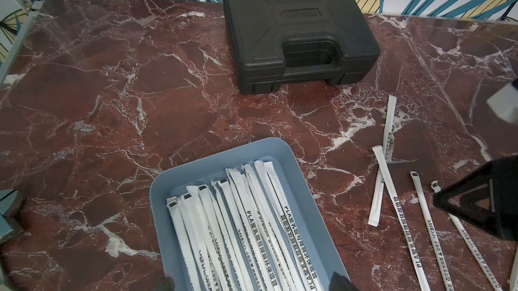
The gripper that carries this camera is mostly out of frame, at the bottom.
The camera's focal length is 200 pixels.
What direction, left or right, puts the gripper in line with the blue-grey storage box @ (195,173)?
For the blue-grey storage box @ (195,173), it's left.
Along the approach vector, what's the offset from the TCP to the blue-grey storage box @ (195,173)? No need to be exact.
About 18 cm, forward only.
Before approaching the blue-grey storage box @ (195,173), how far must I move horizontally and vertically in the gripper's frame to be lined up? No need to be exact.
Shift 8 cm to the left and 3 cm down.
